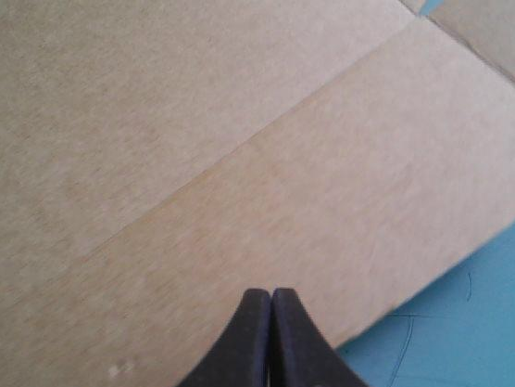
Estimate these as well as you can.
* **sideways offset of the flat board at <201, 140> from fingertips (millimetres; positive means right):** -39
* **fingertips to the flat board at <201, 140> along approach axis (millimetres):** 158
